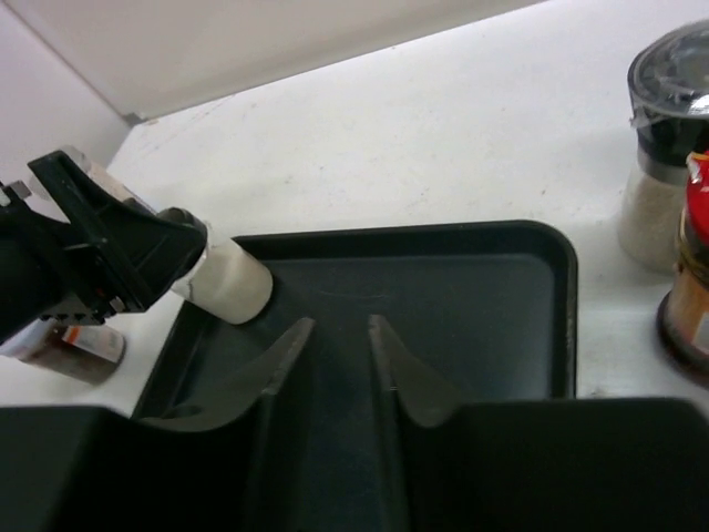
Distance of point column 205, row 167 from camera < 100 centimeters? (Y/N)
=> Y
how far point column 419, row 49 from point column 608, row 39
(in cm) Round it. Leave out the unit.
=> 21
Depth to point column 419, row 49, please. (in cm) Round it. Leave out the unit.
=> 52
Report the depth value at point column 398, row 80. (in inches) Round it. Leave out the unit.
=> 20
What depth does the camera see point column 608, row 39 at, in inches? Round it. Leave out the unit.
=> 16
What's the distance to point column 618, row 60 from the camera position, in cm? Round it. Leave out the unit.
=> 38
